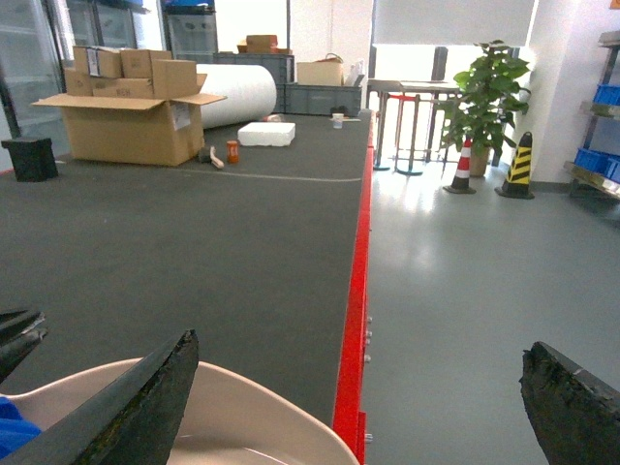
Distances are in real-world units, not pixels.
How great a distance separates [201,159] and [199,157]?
0.119 m

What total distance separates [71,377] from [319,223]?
0.830 meters

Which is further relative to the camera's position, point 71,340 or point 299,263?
point 299,263

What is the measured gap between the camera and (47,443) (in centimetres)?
6.3

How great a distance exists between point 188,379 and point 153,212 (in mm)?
1079

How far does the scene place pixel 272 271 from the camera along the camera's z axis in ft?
2.627

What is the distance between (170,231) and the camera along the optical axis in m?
0.972

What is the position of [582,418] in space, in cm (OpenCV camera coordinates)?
(5.2, 3.5, 7.6)

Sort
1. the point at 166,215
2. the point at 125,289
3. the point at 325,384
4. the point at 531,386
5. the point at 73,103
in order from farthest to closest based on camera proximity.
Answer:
the point at 73,103 > the point at 166,215 > the point at 125,289 > the point at 325,384 > the point at 531,386

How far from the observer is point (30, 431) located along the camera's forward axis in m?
0.208

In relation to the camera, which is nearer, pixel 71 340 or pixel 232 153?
pixel 71 340

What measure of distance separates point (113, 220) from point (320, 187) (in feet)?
2.109

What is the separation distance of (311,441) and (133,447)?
0.150m

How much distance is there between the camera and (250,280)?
766 mm

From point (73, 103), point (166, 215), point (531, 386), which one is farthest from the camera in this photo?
point (73, 103)

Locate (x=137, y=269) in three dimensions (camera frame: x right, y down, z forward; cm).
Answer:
(-36.9, 5.8, 79.2)

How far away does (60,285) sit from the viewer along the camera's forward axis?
734 millimetres

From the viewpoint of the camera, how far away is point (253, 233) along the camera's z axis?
38.01 inches

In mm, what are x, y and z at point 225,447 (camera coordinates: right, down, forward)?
(-53, 119, 224)

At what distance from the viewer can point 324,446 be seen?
198 mm

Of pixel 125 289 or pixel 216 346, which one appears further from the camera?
pixel 125 289

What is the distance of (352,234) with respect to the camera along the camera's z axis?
972mm

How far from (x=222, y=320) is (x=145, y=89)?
1.159 meters
